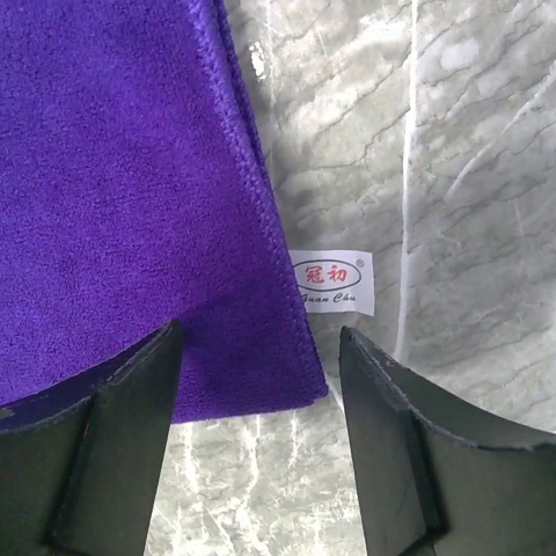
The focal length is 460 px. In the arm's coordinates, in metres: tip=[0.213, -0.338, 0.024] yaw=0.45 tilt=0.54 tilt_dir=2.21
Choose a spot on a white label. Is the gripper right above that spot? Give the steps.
White label: at (330, 280)
Spot straight below the gripper: (259, 334)
Offset right in the picture ≈ 0.022 m
Offset up in the picture ≈ 0.016 m
Picture right, in the arm's axes = (cos(yaw), sin(yaw)) = (cos(0.45), sin(0.45)) = (0.900, 0.435)
Picture up, in the arm's axes = (-sin(yaw), cos(yaw)) = (-0.435, 0.900)
Move = offset right × picture right + offset up × picture up = 0.022 × (0.900, 0.435) + 0.016 × (-0.435, 0.900) = (0.013, 0.024) m
Goal = tip + move = (0.213, -0.338) + (0.013, 0.024) = (0.226, -0.314) m
Length of the move = √(0.013² + 0.024²) = 0.027 m
Lined up (within 0.02 m)? 0.027 ≥ 0.02, so no
